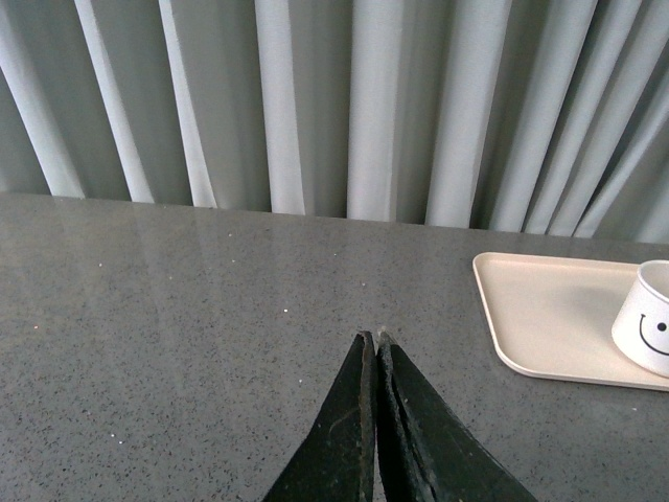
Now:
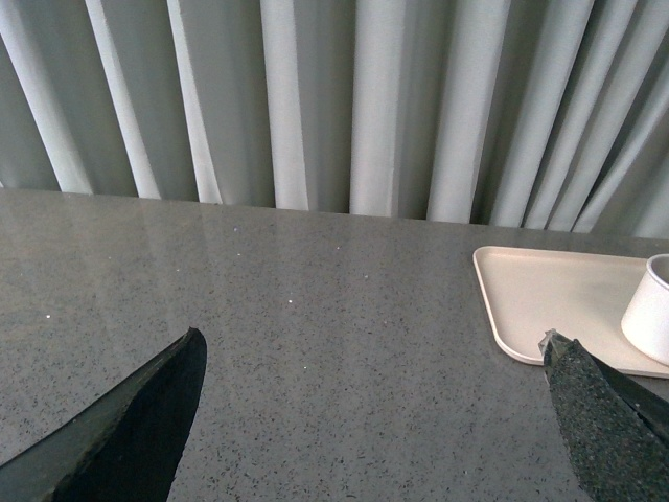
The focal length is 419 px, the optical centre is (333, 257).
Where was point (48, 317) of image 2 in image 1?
[36, 328]
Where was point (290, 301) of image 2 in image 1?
[285, 310]
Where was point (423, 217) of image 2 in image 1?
[422, 220]
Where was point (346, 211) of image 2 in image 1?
[343, 215]
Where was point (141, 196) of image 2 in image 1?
[134, 200]
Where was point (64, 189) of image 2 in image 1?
[55, 193]
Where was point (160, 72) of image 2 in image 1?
[152, 74]
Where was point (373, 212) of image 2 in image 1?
[371, 216]
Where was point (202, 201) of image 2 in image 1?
[196, 205]
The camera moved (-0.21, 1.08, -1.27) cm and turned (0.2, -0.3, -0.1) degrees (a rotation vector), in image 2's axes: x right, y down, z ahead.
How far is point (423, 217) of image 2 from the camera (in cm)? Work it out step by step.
Match in image 1: (422, 220)
Lens distortion: small
Without the rotation = (422, 220) rotated by (-0.2, 0.3, 0.1) degrees = (424, 222)
Disparity in y = 222 - 217 = 5 px, too small to triangulate
Depth by eye ≈ 72.7 cm
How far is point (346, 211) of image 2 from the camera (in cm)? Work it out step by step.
Match in image 1: (343, 215)
Lens distortion: small
Without the rotation = (343, 215) rotated by (-0.2, 0.3, 0.1) degrees = (345, 216)
Disparity in y = 216 - 211 = 5 px, too small to triangulate
Depth by eye ≈ 73.4 cm
